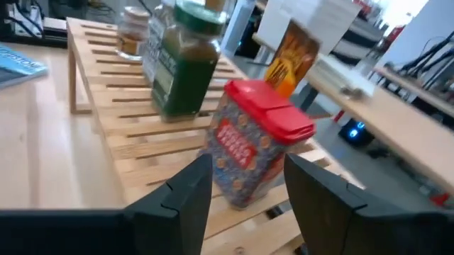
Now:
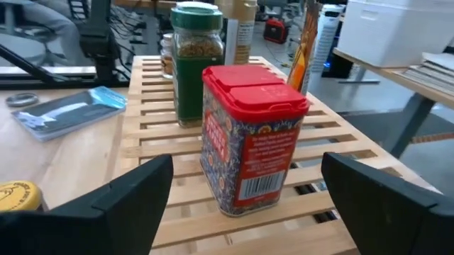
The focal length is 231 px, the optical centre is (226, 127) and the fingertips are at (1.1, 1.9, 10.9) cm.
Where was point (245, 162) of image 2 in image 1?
[268, 171]
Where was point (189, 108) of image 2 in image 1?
[178, 105]
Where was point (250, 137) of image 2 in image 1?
[280, 154]
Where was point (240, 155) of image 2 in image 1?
[268, 166]
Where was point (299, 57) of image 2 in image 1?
[286, 75]
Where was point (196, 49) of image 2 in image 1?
[199, 51]
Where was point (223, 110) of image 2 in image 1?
[258, 129]
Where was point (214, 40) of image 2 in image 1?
[214, 45]
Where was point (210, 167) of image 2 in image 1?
[218, 169]
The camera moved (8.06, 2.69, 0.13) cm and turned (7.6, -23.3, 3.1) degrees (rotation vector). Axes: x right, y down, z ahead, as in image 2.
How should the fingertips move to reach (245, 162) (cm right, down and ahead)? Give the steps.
Match in image 1: (268, 171)
Lens distortion: small
Corrected for the turn = (268, 171) rotated by (-7.6, 23.3, -3.1) degrees = (388, 210)
Shift in x = 388 - 245 = 143 px
Pixels from centre = 388 - 226 = 162 px
Depth = (focal length × move right - pixels from centre × move ahead) / shift = (231 × 8.06 - 162 × 0.13) / 143 = (1861.86 - 21.06) / 143 = 1840.8 / 143 = 12.9 cm
Right of the camera = (x - centre x) × depth / focal length = (245 - 226) × 12.9 / 231 = 1.1 cm
Down from the camera = (y - centre y) × depth / focal length = (162 - 127) × 12.9 / 231 = 2.0 cm
Offset = (right, down, depth) - fingertips = (1.1, 2.0, 12.9) - (1.1, 1.9, 10.9) = (0.0, 0.1, 2.0) cm
Between the fingers? no
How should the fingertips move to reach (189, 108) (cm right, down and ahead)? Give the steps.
Match in image 1: (178, 105)
Lens distortion: small
Corrected for the turn = (178, 105) rotated by (-7.6, 23.3, -3.1) degrees = (273, 136)
Shift in x = 273 - 189 = 84 px
Pixels from centre = 273 - 226 = 47 px
Depth = (focal length × move right - pixels from centre × move ahead) / shift = (231 × 8.06 - 47 × 0.13) / 84 = (1861.86 - 6.11) / 84 = 1855.75 / 84 = 22.1 cm
Right of the camera = (x - centre x) × depth / focal length = (189 - 226) × 22.1 / 231 = -3.5 cm
Down from the camera = (y - centre y) × depth / focal length = (108 - 127) × 22.1 / 231 = -1.8 cm
Offset = (right, down, depth) - fingertips = (-3.5, -1.8, 22.1) - (1.1, 1.9, 10.9) = (-4.6, -3.7, 11.2) cm
Between the fingers? no
